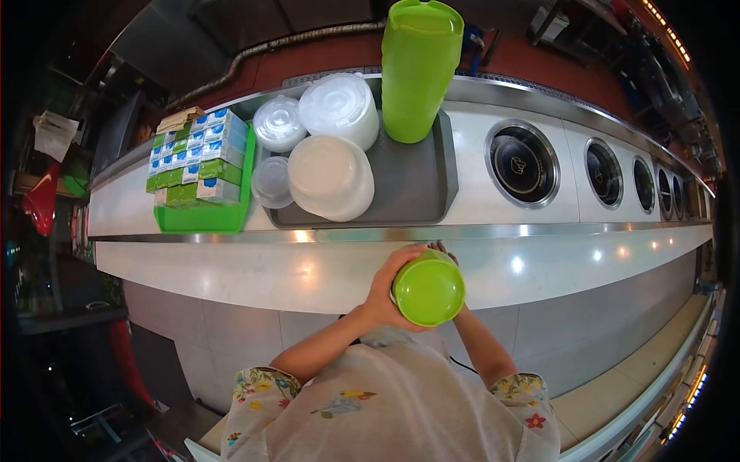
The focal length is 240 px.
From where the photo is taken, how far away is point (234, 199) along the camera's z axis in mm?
484

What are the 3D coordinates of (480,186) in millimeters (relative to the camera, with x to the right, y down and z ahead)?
(243, -100, 484)

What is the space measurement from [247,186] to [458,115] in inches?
20.61

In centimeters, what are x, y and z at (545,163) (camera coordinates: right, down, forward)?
(48.1, -18.8, 50.7)

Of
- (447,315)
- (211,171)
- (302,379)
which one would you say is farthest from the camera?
(211,171)

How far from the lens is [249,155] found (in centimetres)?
49.5

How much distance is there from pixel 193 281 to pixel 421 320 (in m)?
0.837

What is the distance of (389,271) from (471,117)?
0.427 m

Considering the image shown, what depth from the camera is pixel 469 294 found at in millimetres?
578

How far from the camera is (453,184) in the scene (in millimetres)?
457

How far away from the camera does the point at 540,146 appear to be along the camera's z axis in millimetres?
491

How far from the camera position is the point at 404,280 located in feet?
0.982

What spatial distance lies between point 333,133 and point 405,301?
0.974ft

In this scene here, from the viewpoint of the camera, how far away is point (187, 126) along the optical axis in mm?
430

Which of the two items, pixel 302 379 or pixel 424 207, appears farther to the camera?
pixel 424 207

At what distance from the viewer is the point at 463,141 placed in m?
0.488

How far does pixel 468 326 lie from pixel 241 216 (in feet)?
1.846

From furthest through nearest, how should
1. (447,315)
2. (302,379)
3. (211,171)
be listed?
(211,171), (302,379), (447,315)

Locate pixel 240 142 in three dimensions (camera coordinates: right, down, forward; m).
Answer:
(-0.320, -0.214, 0.484)

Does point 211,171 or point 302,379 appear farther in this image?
point 211,171

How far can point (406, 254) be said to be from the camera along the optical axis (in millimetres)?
318

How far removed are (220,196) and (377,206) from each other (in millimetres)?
345
